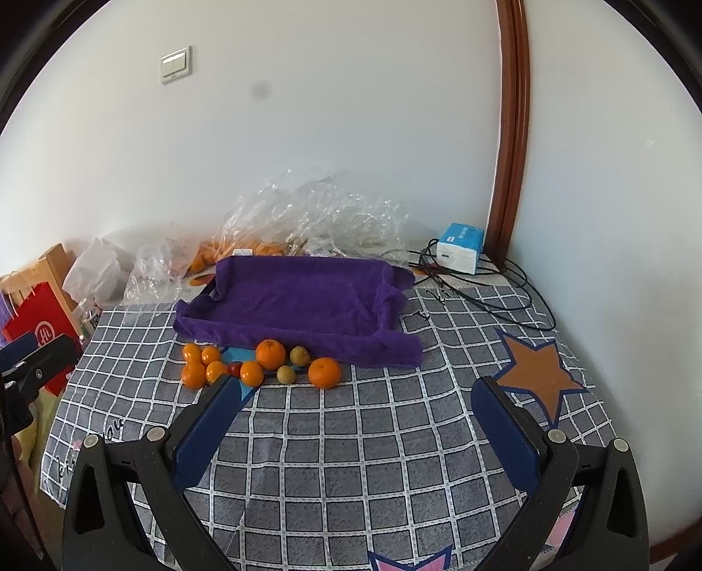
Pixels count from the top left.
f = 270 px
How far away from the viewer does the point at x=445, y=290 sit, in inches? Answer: 19.3
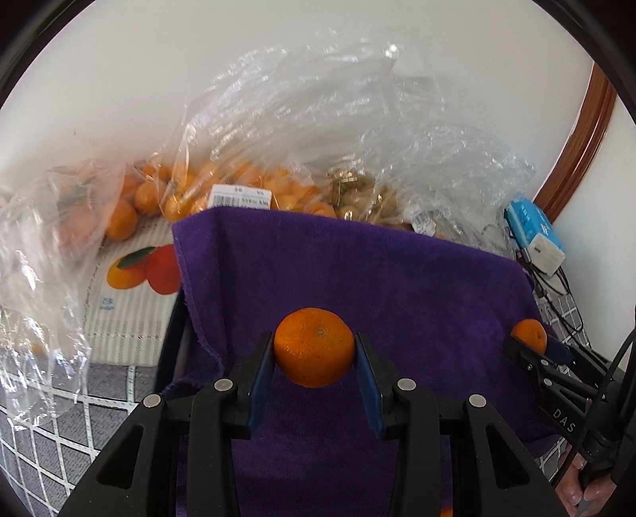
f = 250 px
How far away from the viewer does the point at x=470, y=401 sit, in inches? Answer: 2.4
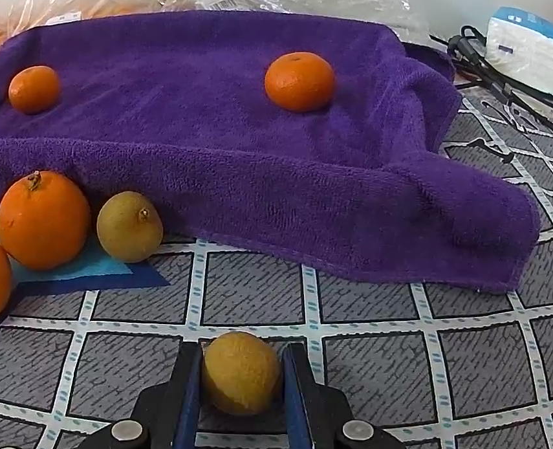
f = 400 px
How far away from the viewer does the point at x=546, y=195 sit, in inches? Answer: 7.4
